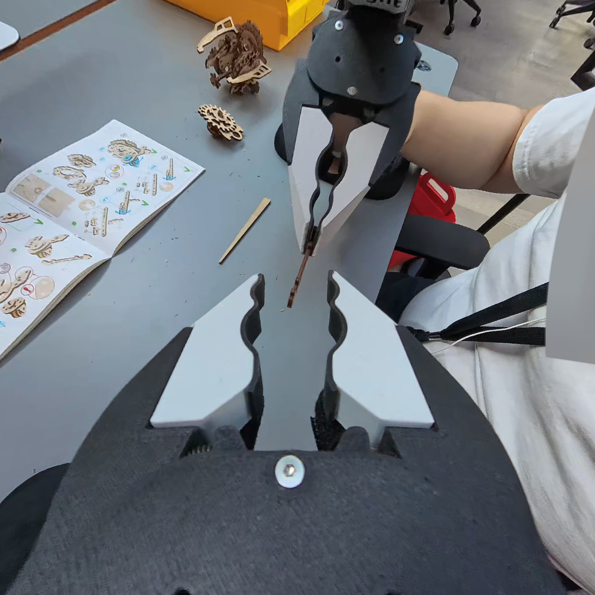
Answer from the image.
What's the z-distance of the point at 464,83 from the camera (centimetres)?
~186.7 centimetres
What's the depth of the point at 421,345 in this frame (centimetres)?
~8.5 centimetres
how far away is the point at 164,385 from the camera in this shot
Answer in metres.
~0.072 metres
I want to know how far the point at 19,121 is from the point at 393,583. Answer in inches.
~20.0 inches
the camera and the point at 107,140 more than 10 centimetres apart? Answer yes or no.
yes
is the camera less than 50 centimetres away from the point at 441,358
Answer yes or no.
yes
